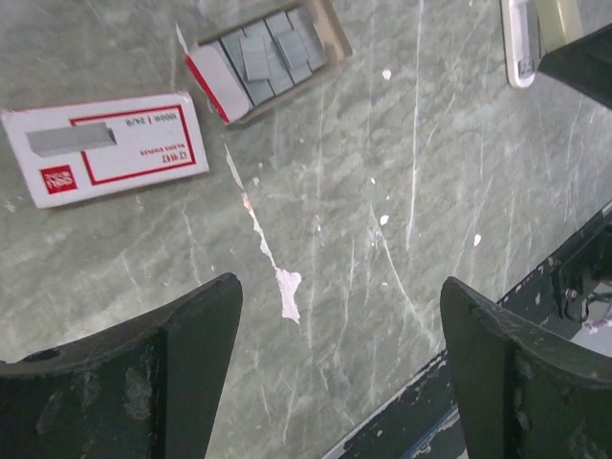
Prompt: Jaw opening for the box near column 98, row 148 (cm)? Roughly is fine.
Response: around 4 cm

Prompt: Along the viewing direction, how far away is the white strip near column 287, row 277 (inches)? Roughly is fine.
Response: around 10 in

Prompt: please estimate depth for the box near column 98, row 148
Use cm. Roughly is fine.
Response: around 17 cm

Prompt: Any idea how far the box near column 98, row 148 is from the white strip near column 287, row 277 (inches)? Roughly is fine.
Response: around 5 in

